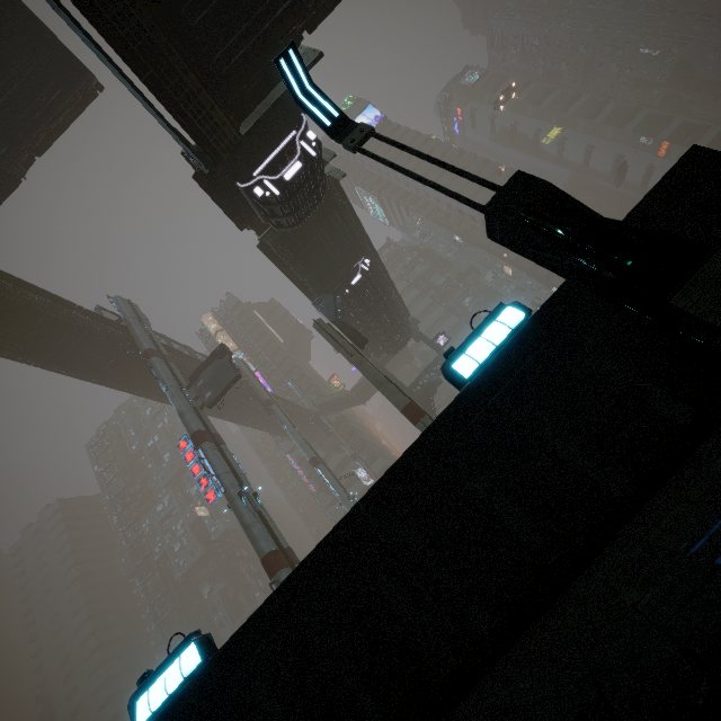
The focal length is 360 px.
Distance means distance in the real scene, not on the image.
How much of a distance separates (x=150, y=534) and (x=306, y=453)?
54.0 metres

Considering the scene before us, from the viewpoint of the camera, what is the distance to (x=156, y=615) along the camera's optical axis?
2522 inches

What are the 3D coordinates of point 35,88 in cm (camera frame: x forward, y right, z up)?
(1861, -1678, 1404)

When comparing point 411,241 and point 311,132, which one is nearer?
point 311,132

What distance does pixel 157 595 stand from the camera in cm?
6500

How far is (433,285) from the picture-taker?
2640 inches

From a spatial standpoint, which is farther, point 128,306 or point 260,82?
point 128,306

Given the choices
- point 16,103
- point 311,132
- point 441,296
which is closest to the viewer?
point 311,132

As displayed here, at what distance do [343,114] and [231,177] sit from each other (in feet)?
32.5

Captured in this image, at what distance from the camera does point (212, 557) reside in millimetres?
66438

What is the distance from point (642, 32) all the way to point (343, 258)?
93.8 metres

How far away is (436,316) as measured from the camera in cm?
6138

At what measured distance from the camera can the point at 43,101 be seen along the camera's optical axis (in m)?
19.0

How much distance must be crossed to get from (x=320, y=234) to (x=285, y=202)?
257 inches

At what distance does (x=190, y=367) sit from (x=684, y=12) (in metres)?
109

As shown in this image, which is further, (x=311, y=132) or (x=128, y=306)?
(x=128, y=306)

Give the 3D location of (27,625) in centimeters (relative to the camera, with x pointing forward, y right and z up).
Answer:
(7662, -7076, -5639)

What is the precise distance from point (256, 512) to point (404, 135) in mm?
81530

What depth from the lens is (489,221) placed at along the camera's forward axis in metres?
4.22

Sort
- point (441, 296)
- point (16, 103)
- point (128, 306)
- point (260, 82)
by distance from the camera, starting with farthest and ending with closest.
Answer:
point (441, 296), point (128, 306), point (16, 103), point (260, 82)

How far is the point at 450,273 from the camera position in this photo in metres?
66.8

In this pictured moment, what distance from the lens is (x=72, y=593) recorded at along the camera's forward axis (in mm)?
75125

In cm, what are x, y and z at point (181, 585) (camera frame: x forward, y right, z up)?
(6644, -3291, -4142)
